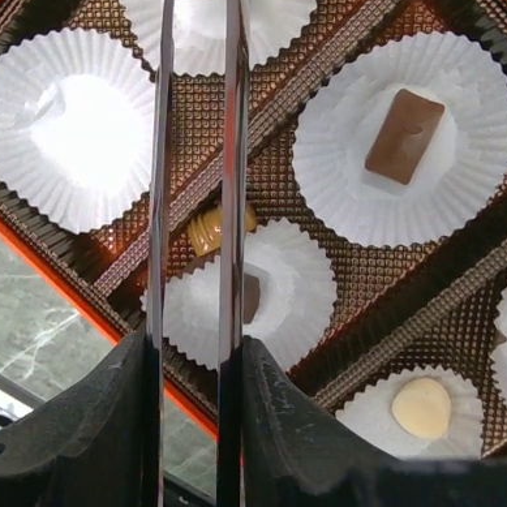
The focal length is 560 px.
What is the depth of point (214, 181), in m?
0.229
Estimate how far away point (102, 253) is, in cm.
27.2
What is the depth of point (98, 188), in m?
0.263
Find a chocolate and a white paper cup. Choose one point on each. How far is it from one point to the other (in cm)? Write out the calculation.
Chocolate: pixel (403, 136), depth ≈ 24.0 cm
White paper cup: pixel (61, 128), depth ≈ 26.3 cm
Gap in the image plane ≈ 15.3 cm
Depth gap = 26.3 - 24.0 = 2.3 cm
Distance = √(gap in the image plane² + depth gap²) = √(15.3² + 2.3²) = 15.5 cm
